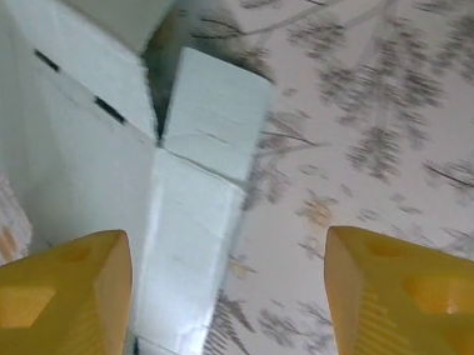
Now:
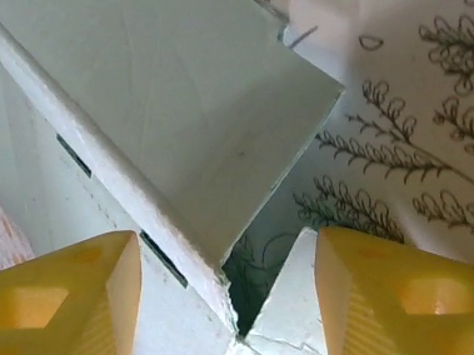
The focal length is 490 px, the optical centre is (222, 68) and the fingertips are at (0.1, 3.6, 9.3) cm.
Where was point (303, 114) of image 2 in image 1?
out of view
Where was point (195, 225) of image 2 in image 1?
[127, 38]
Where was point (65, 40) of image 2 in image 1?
out of view
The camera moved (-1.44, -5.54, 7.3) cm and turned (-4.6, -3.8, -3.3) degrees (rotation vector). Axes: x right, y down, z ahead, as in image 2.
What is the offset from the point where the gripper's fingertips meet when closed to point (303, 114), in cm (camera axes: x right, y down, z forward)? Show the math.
Same point in image 1: out of view, so can't triangulate
Depth: about 8.5 cm
Right of the camera = (x - centre x) * depth / focal length = (303 - 222) * 8.5 / 490 = 1.4 cm
Down from the camera = (y - centre y) * depth / focal length = (114 - 68) * 8.5 / 490 = 0.8 cm
Offset = (right, down, depth) - fingertips = (1.4, 0.8, 8.5) - (0.1, 3.6, 9.3) = (1.3, -2.8, -0.8) cm
Between the fingers? no
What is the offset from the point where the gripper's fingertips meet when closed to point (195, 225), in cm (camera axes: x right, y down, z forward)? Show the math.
Same point in image 1: (127, 38)
Lens distortion: small
With the camera's turn undone = (127, 38) rotated by (4.6, 3.8, 3.3) degrees = (163, -6)
Parallax in y = -6 - 225 = -231 px
Pixels from centre = -6 - 68 = -74 px
Depth = (focal length * move down - pixels from centre * move ahead) / parallax = (490 * (-5.54) - (-74) * 7.3) / (-231) = (-2714.6 - (-540.2)) / (-231) = -2174.4 / (-231) = 9.4 cm
Right of the camera = (x - centre x) * depth / focal length = (195 - 222) * 9.4 / 490 = -0.5 cm
Down from the camera = (y - centre y) * depth / focal length = (225 - 68) * 9.4 / 490 = 3.0 cm
Offset = (right, down, depth) - fingertips = (-0.5, 3.0, 9.4) - (0.1, 3.6, 9.3) = (-0.6, -0.6, 0.1) cm
Between the fingers? yes
